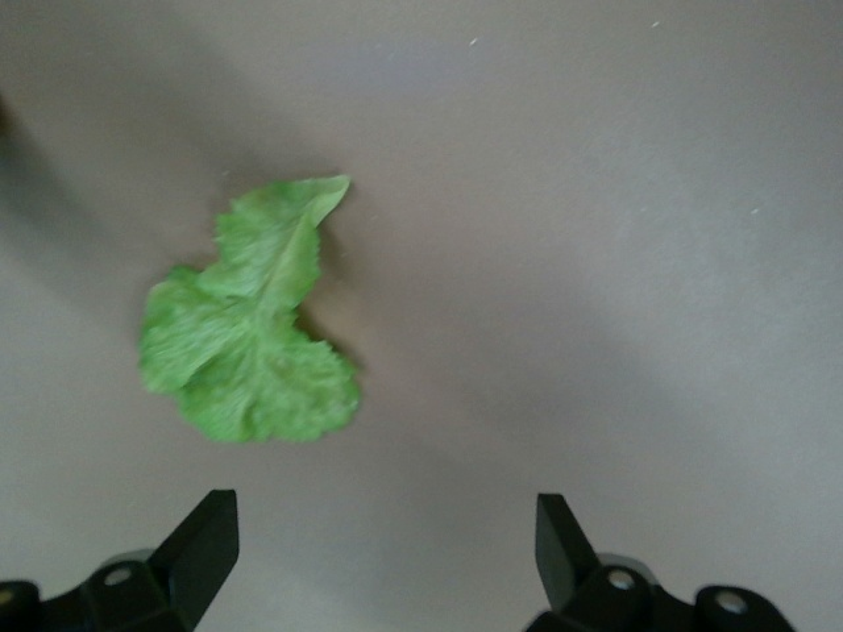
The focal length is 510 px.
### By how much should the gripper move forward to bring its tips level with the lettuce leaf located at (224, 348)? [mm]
113 millimetres more.

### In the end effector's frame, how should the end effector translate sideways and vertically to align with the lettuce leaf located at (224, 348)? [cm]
The sideways and vertical offset from the gripper's axis to the lettuce leaf located at (224, 348) is 9.5 centimetres left and 3.1 centimetres up.

